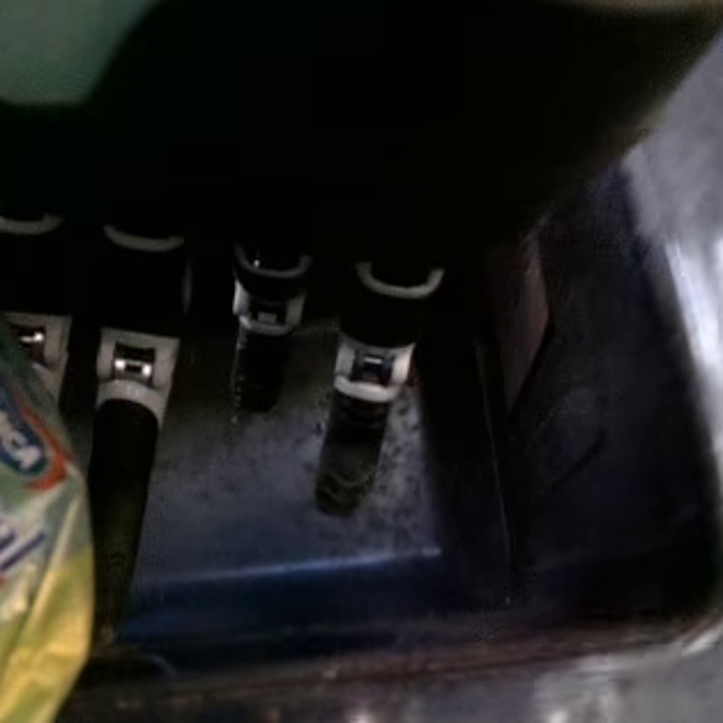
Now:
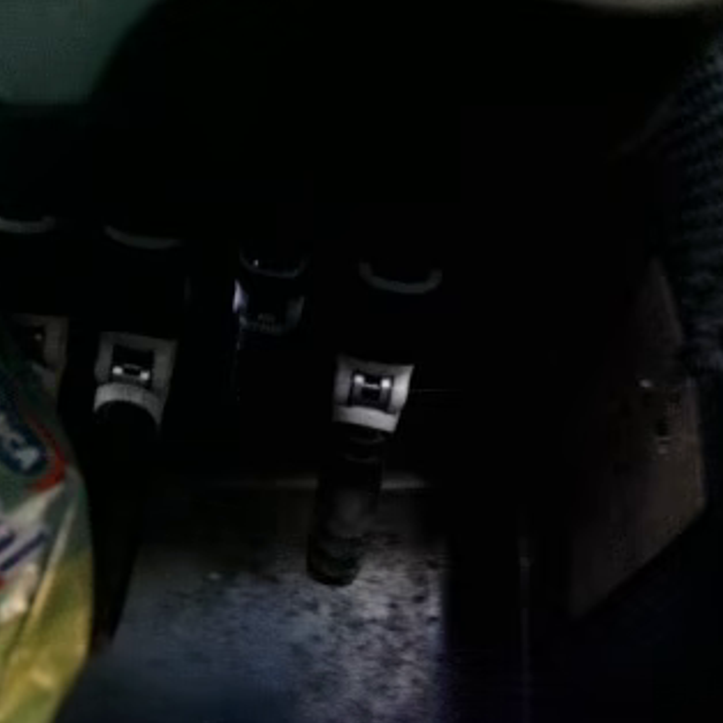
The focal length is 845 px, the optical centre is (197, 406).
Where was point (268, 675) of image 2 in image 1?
[289, 490]
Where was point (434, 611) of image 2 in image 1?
[415, 420]
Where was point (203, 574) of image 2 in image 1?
[226, 420]
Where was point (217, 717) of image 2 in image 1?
[254, 531]
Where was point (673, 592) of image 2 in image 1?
[548, 378]
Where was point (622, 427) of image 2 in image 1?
[508, 260]
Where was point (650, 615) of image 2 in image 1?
[541, 397]
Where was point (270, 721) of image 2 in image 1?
[296, 527]
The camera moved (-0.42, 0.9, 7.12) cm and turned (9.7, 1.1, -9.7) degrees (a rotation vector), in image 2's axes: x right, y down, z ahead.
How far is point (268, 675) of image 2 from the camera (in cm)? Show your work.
Same point in image 1: (289, 490)
Lens distortion: too large to triangulate
Depth by eye ≈ 31.4 cm
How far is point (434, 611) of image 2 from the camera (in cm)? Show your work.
Same point in image 1: (415, 420)
Lens distortion: too large to triangulate
Depth by eye ≈ 30.8 cm
